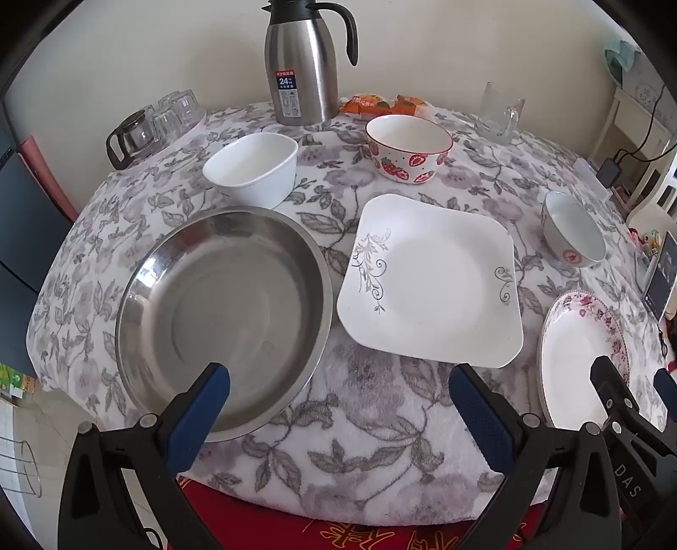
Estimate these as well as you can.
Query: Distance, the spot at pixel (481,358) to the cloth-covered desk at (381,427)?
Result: 3.8 in
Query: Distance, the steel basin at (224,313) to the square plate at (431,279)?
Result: 8.0 in
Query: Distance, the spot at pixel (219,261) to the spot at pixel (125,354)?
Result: 5.8 in
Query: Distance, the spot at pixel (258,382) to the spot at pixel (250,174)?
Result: 11.0 in
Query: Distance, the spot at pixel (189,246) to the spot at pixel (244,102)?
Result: 19.3 in
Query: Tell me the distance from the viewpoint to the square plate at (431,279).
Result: 9.4 in
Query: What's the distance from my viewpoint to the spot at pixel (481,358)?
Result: 7.0 in
